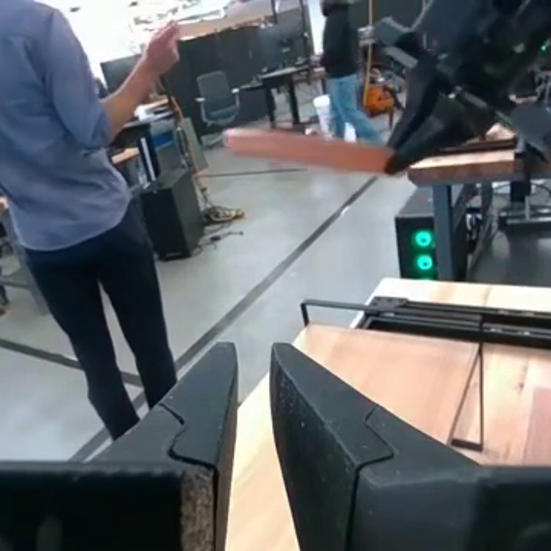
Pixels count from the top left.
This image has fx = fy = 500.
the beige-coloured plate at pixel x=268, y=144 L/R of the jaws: right
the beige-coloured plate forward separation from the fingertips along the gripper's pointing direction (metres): 0.338
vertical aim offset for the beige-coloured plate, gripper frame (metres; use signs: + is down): -0.020
